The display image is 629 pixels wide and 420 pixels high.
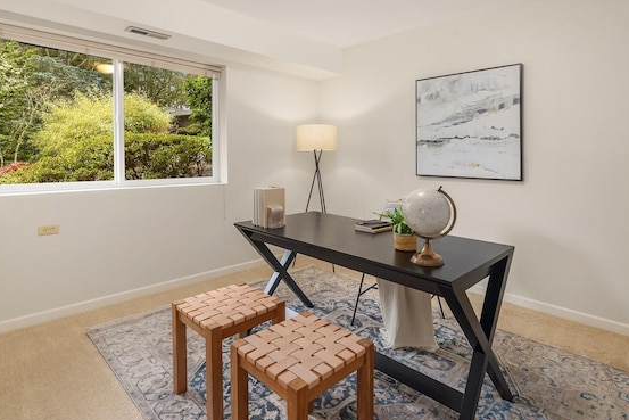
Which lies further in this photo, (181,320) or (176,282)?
(176,282)

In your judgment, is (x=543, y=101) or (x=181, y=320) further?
(x=543, y=101)

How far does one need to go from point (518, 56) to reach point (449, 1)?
2.16 ft

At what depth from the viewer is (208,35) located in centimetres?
293

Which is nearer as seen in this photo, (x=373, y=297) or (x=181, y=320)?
(x=181, y=320)

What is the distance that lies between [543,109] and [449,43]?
978mm

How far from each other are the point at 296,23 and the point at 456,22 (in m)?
1.36

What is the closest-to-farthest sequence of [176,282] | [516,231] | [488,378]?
[488,378] < [516,231] < [176,282]

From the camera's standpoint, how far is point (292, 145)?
13.7 ft

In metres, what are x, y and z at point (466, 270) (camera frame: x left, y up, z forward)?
(-0.61, -0.24, 1.45)

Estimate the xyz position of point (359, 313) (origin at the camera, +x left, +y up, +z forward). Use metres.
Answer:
(-0.34, -0.77, 2.75)

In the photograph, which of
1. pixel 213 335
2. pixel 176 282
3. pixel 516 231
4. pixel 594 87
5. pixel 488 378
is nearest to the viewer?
pixel 213 335

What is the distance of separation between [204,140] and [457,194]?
96.6 inches

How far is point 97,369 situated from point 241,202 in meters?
1.98

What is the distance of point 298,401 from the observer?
1215 mm

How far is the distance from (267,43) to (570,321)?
10.8 feet

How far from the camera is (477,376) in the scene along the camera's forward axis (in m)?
1.46

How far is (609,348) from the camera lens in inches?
86.1

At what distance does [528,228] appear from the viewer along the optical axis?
2.76 meters

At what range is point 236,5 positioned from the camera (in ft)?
9.53

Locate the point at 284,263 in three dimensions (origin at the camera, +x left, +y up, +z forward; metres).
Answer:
(0.22, -0.41, 2.84)

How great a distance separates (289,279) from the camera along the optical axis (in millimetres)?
2868

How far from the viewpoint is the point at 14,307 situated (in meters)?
2.65
